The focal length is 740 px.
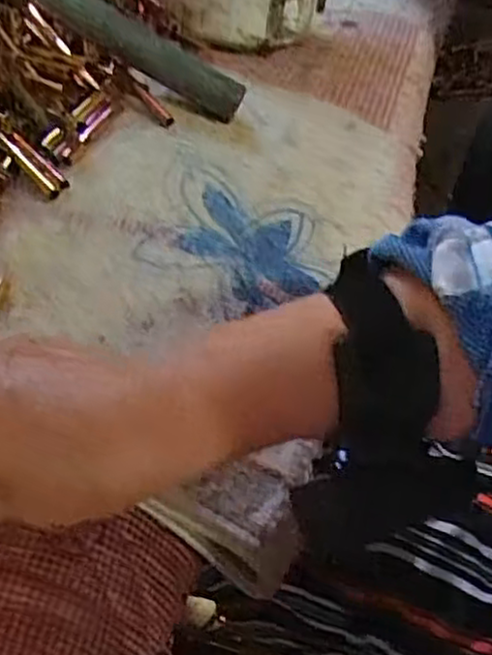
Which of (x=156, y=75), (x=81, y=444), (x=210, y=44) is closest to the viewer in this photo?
(x=81, y=444)

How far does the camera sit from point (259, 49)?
57.5 cm

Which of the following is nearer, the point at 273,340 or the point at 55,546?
the point at 273,340

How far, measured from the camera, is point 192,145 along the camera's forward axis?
1.490ft

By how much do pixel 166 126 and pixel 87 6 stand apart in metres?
0.08

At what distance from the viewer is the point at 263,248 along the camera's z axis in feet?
1.39

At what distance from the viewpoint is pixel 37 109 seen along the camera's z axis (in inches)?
17.80

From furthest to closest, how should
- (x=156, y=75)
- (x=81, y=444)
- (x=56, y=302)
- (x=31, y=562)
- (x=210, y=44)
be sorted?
(x=210, y=44)
(x=156, y=75)
(x=56, y=302)
(x=31, y=562)
(x=81, y=444)

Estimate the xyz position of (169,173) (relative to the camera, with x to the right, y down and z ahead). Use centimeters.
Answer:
(-4.3, -8.6, 43.3)

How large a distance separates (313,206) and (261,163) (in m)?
0.04

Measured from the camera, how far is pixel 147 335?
359 millimetres

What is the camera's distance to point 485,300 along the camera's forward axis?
0.24m

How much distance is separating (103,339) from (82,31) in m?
0.22

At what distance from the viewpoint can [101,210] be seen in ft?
1.36

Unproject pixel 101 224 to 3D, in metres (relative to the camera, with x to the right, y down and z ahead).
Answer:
(-0.078, -0.054, 0.409)

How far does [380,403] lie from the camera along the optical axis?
271 millimetres

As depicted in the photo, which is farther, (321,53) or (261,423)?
(321,53)

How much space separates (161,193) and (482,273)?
220 millimetres

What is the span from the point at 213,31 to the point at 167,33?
0.109 feet

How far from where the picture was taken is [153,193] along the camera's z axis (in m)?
0.42

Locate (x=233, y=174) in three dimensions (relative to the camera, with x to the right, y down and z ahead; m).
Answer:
(-0.007, -0.089, 0.451)

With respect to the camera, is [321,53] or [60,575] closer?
[60,575]

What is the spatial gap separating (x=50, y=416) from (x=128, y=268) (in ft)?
0.49
